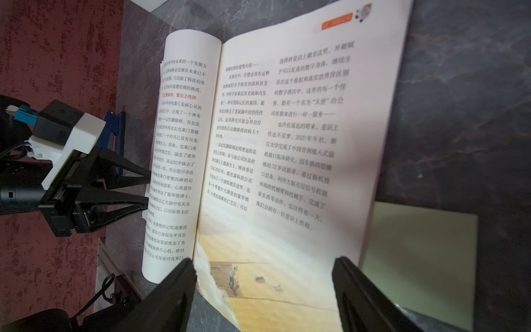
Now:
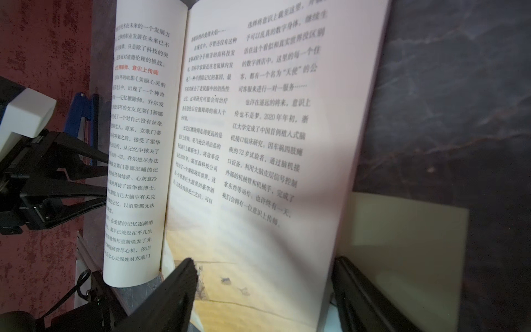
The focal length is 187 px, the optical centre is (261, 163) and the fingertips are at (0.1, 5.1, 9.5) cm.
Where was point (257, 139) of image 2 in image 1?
[289, 156]
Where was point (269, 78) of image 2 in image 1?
[300, 105]
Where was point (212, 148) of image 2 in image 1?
[247, 162]
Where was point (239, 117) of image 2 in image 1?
[272, 137]
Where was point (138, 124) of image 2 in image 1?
[178, 141]
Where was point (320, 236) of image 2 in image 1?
[350, 237]
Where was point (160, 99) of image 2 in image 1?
[197, 119]
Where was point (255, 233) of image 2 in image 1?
[288, 236]
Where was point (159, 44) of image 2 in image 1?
[198, 74]
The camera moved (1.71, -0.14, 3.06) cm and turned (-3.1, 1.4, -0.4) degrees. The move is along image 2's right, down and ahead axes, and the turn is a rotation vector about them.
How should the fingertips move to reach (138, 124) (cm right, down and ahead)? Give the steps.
In image 1: (178, 141)
Lens distortion: small
Corrected for the turn = (178, 141) rotated by (3.1, -1.4, 0.4) degrees = (172, 130)
Disparity in x = 172 - 138 = 34 px
Pixels from centre = 172 - 261 = -89 px
Depth = (focal length · move right - pixels from centre · move ahead) / disparity = (187 · 1.71 - (-89) · 3.06) / 34 = (319.77 - (-272.34)) / 34 = 592.11 / 34 = 17.4 cm
Right of the camera ≈ -11.5 cm
Down from the camera ≈ -3.4 cm
From the fingertips = (right, down, depth) - fingertips = (-11.5, -3.4, 17.4) - (0.1, 5.1, 9.5) = (-11.6, -8.5, 7.9) cm
Between the fingers? no
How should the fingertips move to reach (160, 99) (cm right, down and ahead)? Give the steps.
In image 1: (197, 119)
Lens distortion: small
Corrected for the turn = (197, 119) rotated by (3.1, -1.4, 0.4) degrees = (191, 107)
Disparity in x = 191 - 160 = 31 px
Pixels from centre = 191 - 261 = -70 px
Depth = (focal length · move right - pixels from centre · move ahead) / disparity = (187 · 1.71 - (-70) · 3.06) / 31 = (319.77 - (-214.2)) / 31 = 533.97 / 31 = 17.2 cm
Right of the camera ≈ -9.3 cm
Down from the camera ≈ -5.5 cm
From the fingertips = (right, down, depth) - fingertips = (-9.3, -5.5, 17.2) - (0.1, 5.1, 9.5) = (-9.4, -10.6, 7.7) cm
Between the fingers? no
